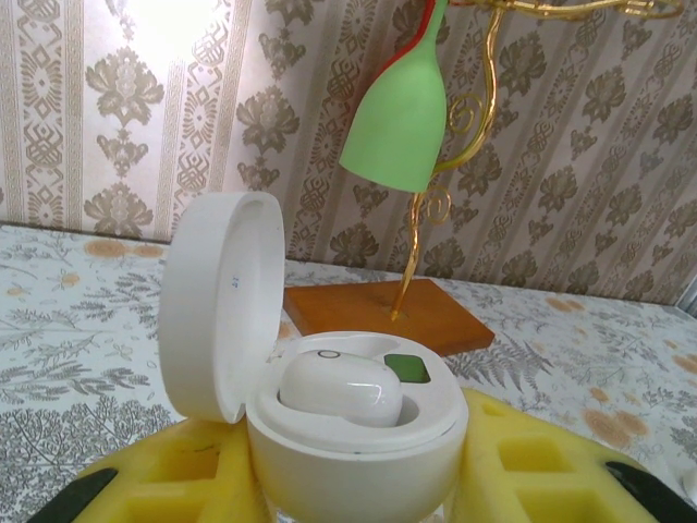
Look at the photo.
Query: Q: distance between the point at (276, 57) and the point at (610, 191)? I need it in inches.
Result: 20.8 inches
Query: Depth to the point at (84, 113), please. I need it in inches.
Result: 16.5 inches
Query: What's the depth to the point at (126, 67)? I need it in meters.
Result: 0.409 meters
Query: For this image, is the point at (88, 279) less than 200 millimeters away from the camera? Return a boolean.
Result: false
